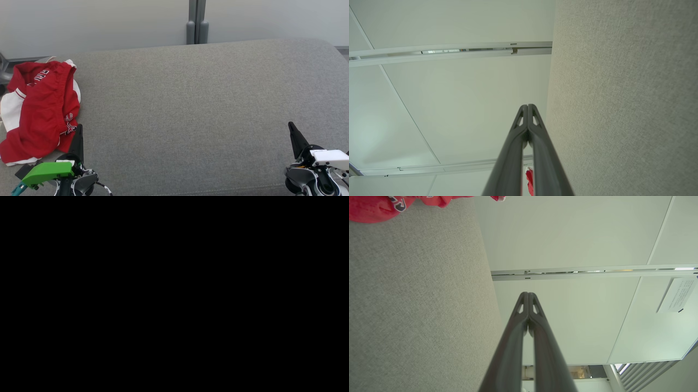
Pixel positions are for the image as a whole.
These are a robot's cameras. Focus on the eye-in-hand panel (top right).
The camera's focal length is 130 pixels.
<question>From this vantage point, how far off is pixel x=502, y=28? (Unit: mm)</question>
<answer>712</answer>
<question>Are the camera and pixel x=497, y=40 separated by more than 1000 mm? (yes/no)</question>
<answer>No.</answer>
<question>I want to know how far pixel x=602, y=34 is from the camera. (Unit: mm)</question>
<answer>185</answer>
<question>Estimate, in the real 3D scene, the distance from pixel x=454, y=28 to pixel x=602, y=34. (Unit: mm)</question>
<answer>744</answer>
